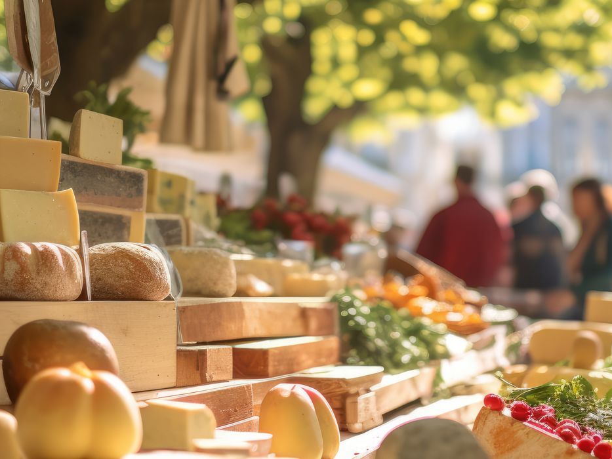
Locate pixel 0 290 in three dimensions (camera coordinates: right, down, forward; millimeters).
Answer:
(-727, 147, 2317)

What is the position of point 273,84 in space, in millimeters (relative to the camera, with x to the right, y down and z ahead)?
(-301, -1342, 8809)

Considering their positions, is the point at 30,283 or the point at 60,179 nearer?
the point at 30,283

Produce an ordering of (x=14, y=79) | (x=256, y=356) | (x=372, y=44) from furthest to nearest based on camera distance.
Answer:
(x=372, y=44) > (x=14, y=79) > (x=256, y=356)

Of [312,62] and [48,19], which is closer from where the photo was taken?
[48,19]

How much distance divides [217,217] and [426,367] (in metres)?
1.58

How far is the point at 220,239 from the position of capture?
166 inches

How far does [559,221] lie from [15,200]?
7.89 metres

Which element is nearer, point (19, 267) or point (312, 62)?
point (19, 267)

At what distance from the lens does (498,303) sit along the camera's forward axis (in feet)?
24.4

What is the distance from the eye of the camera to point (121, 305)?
2.44 metres

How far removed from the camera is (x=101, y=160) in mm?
3258

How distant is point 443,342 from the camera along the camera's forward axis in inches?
169

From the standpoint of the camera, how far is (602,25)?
27.4ft

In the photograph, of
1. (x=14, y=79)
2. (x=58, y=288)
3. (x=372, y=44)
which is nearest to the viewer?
(x=58, y=288)

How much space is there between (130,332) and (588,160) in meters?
39.5

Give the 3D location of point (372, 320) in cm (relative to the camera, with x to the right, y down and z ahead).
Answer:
(27, 37, 377)

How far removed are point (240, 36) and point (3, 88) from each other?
5366 millimetres

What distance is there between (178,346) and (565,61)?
6615mm

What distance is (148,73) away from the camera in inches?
292

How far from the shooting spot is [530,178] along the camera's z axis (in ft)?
27.0

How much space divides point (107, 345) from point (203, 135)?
3.34 metres

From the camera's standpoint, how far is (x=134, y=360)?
2.41m
